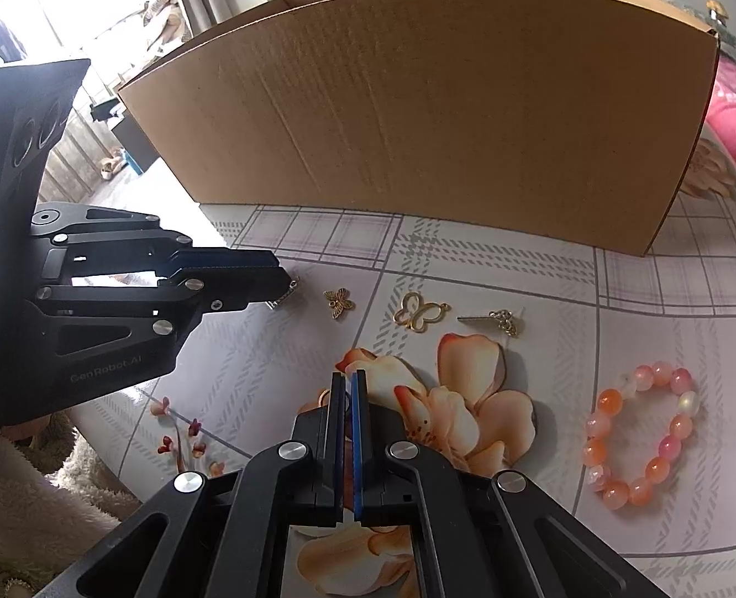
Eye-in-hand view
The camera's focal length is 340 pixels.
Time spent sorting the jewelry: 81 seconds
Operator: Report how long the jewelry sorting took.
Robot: 81 seconds
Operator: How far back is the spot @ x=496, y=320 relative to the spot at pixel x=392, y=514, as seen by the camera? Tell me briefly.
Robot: 6 cm behind.
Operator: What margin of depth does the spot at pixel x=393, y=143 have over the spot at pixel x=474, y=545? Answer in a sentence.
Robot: That's about 9 cm.
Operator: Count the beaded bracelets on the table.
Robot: One
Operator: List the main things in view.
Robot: A cardboard box, a beaded bracelet, small metal jewelry pieces including butterfly shapes, and two black grippers are in view on or above a floral, checked tablecloth.
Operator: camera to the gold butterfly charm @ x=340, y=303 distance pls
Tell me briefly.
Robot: Roughly 15 cm from the viewpoint.
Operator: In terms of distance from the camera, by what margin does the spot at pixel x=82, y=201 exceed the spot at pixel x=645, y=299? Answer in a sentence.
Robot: Depth difference is 156 cm.
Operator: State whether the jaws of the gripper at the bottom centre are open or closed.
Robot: Closed
